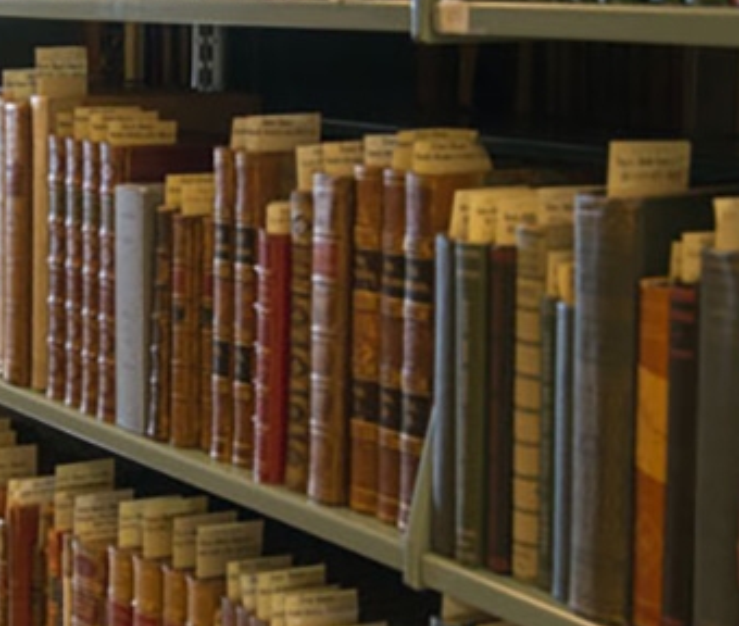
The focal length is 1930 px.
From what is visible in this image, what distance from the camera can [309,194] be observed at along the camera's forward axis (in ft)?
5.06

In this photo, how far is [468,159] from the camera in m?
1.44

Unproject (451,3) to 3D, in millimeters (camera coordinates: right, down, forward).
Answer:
(57, -217, 1349)

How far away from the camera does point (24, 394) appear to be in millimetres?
1951

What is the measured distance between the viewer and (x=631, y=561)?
126 centimetres

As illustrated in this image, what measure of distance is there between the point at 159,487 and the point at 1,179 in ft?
1.27

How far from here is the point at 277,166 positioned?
5.28 feet

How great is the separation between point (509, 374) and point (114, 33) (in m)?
1.25

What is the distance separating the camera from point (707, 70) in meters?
1.75

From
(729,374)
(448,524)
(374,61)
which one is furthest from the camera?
(374,61)

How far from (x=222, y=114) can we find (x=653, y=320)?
0.89 metres

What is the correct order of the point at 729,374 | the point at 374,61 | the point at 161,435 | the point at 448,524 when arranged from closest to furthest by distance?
the point at 729,374, the point at 448,524, the point at 161,435, the point at 374,61

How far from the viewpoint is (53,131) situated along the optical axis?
190 cm

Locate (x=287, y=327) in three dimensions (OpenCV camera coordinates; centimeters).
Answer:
(-7, 1, 158)

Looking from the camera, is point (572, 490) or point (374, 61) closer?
point (572, 490)

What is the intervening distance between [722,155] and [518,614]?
455 millimetres

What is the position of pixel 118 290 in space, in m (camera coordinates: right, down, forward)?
(-0.23, -0.02, 1.78)

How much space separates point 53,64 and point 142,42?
48 cm

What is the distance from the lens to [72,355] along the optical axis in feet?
6.16

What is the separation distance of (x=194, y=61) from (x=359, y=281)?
928 millimetres

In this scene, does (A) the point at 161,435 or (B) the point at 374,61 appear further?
(B) the point at 374,61

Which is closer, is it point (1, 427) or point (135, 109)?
point (135, 109)

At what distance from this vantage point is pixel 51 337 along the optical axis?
1908mm
